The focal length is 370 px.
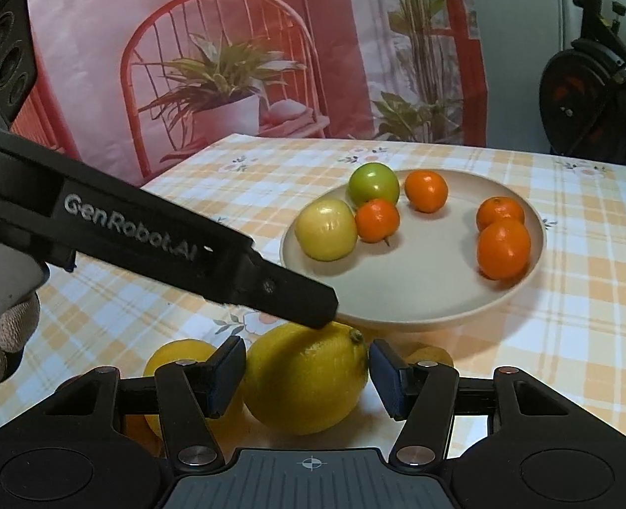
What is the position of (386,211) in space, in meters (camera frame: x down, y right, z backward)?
(-0.032, 0.055, -0.270)

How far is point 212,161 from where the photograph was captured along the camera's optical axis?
1.891ft

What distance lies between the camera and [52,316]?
31.3 cm

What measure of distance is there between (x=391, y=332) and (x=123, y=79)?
0.675m

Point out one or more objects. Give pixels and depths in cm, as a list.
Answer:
- lemon (307, 382): 12.7 cm

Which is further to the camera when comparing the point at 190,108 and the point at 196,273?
the point at 190,108

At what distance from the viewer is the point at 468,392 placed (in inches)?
3.35

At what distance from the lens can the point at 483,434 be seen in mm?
146

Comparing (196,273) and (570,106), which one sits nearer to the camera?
(196,273)

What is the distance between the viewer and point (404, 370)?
9.7cm

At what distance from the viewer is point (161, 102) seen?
0.643m

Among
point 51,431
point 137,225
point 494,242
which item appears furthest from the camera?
point 494,242

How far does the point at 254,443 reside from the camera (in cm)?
17.5

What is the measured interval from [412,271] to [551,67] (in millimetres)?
1310

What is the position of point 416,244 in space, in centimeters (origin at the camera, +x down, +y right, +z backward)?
(-0.8, 7.9, -27.8)

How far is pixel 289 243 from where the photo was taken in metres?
0.282

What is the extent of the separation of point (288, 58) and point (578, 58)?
97.7 cm

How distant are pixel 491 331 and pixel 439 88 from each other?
0.836 metres
